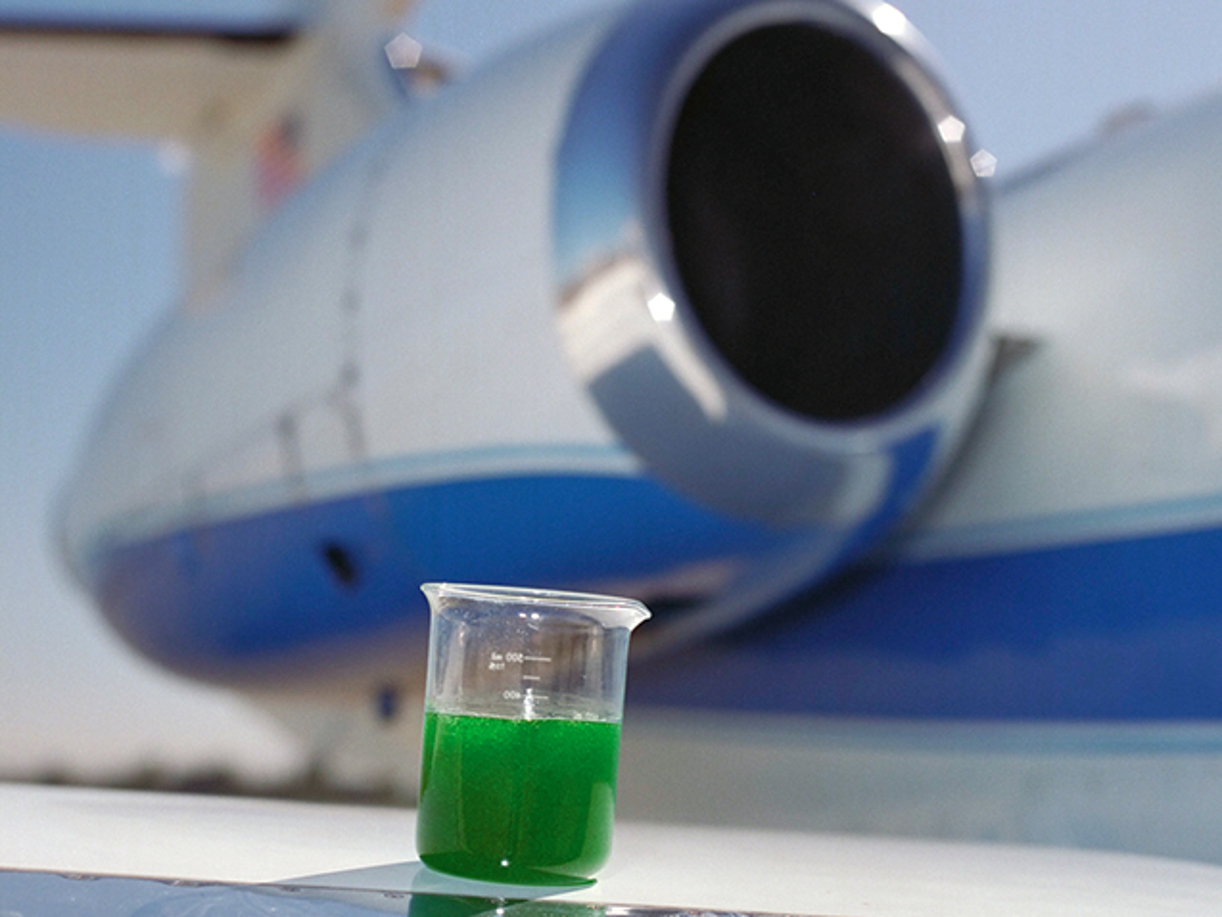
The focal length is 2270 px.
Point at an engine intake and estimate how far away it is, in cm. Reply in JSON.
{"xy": [774, 252], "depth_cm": 422.2}
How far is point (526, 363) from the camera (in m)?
4.126
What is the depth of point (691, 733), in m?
4.688
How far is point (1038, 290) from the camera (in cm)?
422.1
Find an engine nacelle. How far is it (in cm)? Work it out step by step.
Position in the image: (563, 342)
Endpoints: (71, 557), (969, 158)
Apparent size = sqrt((969 - 71)^2 + (557 - 158)^2) = 983 px
Physical size ≈ 180.8 cm
Depth = focal length * physical size / apparent size = 2270 * 180.8 / 983 = 417.5 cm
